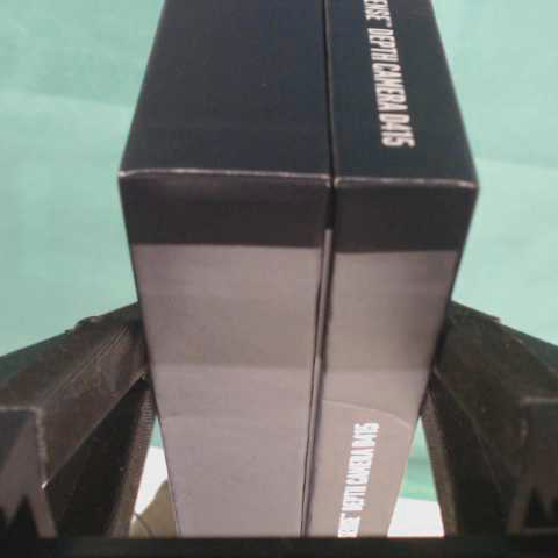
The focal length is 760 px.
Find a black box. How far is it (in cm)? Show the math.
Location: (298, 266)
Edges: (134, 268), (457, 268)
Span in the image = 457 − 134 = 323 px
Actual span ≈ 4.6 cm
Distance = focal length × actual span ÷ span in the image = 760 × 4.6 ÷ 323 = 10.8 cm
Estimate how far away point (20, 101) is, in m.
0.44
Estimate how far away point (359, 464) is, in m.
0.15
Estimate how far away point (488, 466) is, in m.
0.12
